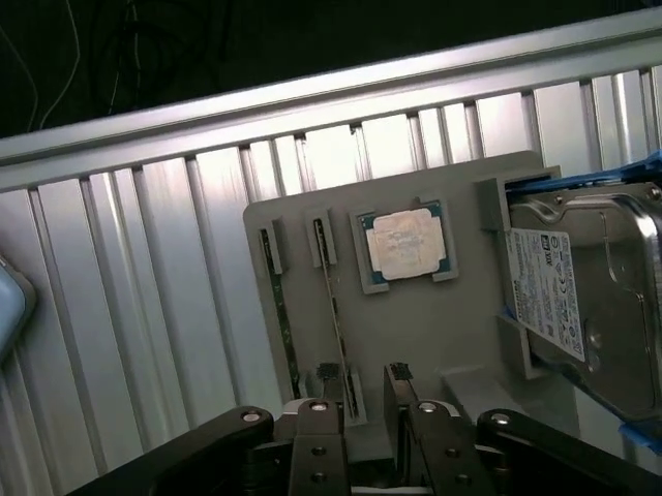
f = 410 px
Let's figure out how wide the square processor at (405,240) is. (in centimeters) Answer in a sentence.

The estimated width of the square processor at (405,240) is 4.9 centimeters.

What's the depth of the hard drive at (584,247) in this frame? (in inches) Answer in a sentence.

In this image, the depth of the hard drive at (584,247) is roughly 6.7 inches.

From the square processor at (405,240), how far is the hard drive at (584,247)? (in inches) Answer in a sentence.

The distance of the square processor at (405,240) from the hard drive at (584,247) is about 4.3 inches.

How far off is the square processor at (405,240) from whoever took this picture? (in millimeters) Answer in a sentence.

Along the camera's viewing axis, the square processor at (405,240) is 263 millimeters out.

